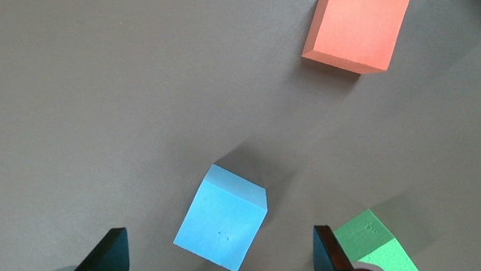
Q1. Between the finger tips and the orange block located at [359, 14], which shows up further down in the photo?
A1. the finger tips

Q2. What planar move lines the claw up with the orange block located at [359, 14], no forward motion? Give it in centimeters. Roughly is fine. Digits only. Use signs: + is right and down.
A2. +10, -13

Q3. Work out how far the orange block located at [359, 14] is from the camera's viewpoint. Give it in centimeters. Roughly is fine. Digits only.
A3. 24

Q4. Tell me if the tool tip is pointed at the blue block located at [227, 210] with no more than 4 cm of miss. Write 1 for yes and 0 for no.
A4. 1

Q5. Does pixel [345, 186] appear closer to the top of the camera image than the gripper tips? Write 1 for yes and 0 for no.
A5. 1

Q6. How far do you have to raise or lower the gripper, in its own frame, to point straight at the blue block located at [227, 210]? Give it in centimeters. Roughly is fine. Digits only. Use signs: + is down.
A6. +3

